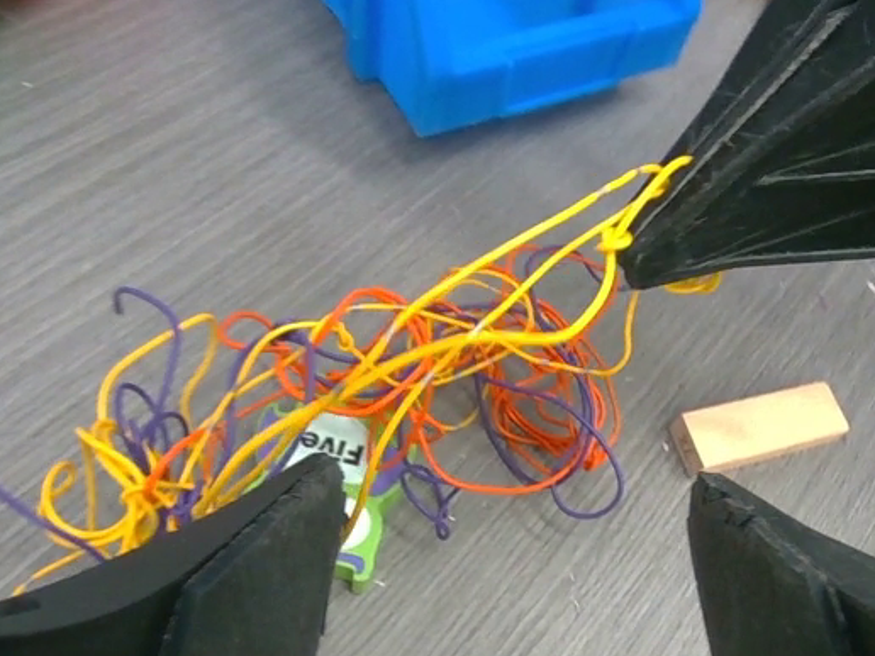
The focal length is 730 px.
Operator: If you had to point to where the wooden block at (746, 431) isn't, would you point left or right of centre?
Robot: left
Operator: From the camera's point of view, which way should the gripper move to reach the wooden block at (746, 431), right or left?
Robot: right
